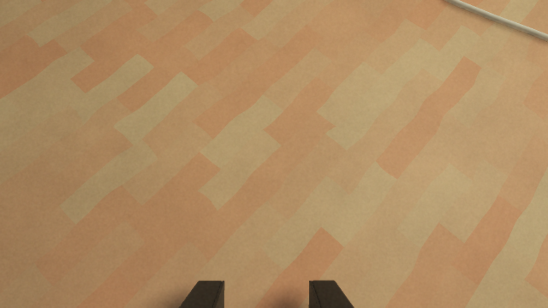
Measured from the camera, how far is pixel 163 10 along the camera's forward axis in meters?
0.187

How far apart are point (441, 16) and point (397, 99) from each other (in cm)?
7.2

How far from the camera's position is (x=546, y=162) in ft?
0.533

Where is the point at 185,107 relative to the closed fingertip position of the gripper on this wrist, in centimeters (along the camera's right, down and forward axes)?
(-4.4, -8.3, 4.3)

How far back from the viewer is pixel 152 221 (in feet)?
0.464

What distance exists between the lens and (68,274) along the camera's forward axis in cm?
13.2

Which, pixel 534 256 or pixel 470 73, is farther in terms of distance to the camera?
pixel 470 73

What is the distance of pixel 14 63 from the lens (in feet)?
0.551

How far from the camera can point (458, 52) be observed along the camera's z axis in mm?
187

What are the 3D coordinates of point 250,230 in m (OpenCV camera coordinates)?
(-0.011, 0.035, 0.142)

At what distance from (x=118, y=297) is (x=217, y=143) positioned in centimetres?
7.9

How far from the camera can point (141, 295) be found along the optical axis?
0.130 m

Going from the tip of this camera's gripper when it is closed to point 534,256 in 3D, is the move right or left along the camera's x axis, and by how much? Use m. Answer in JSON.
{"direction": "right", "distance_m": 0.124}

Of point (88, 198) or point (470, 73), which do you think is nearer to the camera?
point (88, 198)

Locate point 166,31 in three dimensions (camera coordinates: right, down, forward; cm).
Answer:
(-6.3, -7.1, 18.1)

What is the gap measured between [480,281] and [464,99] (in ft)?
0.312

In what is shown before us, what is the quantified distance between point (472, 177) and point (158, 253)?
0.509 feet

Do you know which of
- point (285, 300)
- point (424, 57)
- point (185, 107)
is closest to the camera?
point (285, 300)

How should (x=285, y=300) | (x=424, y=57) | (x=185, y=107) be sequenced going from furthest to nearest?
(x=424, y=57) > (x=185, y=107) > (x=285, y=300)

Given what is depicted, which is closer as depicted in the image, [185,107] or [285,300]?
[285,300]

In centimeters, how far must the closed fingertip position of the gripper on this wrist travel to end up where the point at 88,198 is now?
9.4

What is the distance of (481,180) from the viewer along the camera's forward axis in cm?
15.7

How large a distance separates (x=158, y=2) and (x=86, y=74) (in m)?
0.061

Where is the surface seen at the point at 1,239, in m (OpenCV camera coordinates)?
(-0.118, 0.037, 0.135)

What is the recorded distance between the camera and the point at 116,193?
145 millimetres

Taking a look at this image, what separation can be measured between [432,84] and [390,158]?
0.182 ft
